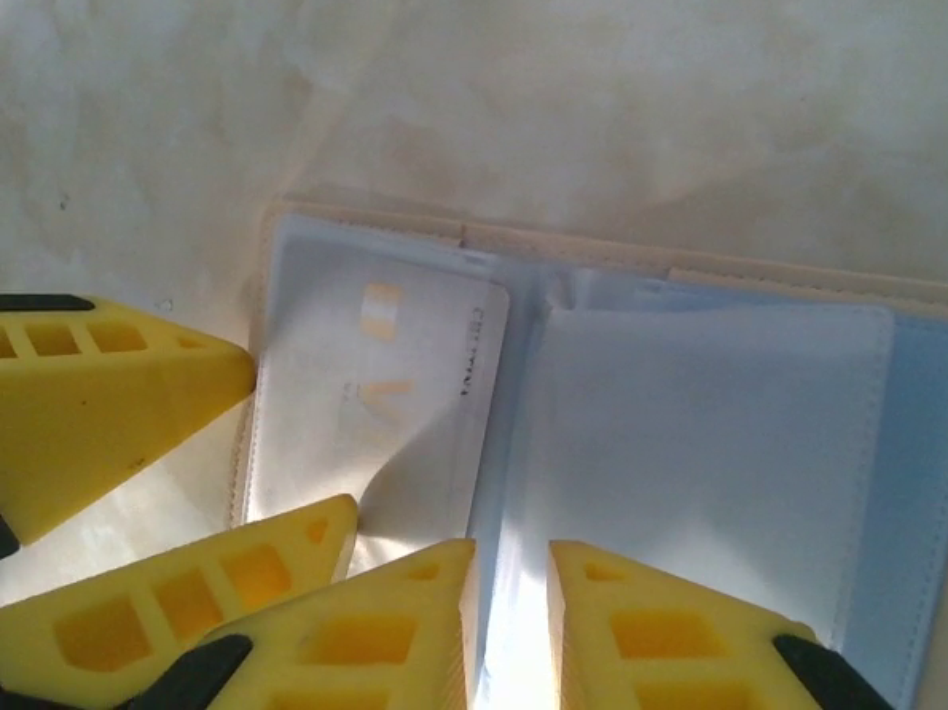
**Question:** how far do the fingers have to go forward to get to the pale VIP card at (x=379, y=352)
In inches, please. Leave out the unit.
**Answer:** 2.0

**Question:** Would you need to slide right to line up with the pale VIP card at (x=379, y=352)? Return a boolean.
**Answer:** False

